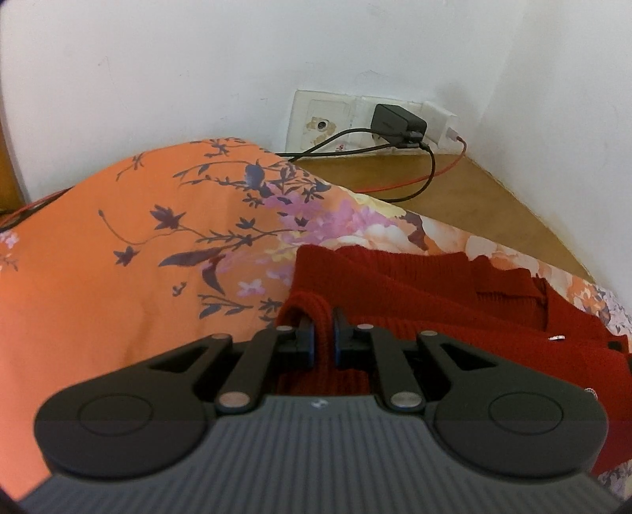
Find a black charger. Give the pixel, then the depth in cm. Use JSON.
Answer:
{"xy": [397, 121], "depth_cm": 33.7}

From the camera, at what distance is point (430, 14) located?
0.288 metres

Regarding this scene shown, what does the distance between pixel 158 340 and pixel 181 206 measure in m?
0.123

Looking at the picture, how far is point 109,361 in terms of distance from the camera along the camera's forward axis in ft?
0.452

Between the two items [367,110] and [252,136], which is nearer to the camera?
[252,136]

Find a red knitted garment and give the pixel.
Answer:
(427, 293)

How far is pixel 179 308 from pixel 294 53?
0.903ft

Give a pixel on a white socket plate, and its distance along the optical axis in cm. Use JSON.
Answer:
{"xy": [336, 123], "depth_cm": 35.5}

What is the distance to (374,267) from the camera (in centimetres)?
23.8

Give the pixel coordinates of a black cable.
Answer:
[433,170]

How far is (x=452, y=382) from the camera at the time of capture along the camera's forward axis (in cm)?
6.2

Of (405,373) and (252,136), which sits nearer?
(405,373)

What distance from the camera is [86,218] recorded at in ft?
0.646

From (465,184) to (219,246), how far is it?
41.1 centimetres

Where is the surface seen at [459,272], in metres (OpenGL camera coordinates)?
(0.129, -0.027, -0.251)

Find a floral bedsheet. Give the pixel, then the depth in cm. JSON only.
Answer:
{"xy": [119, 257], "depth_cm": 19.5}

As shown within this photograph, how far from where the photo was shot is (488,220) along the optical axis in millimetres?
386

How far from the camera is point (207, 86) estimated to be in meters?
0.251

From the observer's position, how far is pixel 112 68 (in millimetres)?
183

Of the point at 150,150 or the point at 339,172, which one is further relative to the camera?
the point at 339,172

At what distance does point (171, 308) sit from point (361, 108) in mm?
325

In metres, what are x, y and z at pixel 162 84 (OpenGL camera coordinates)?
(-0.154, 0.155, -0.224)
